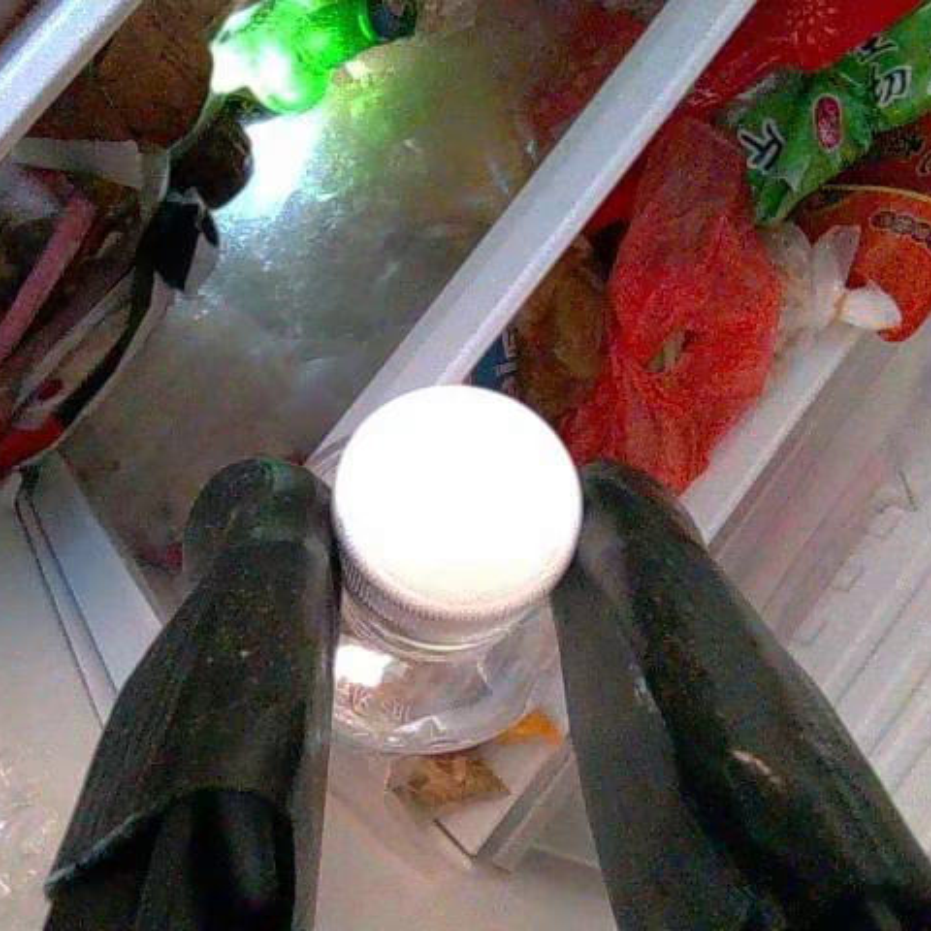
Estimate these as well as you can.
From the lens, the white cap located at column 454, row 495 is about 3 inches away.
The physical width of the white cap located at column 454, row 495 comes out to 1 inch.
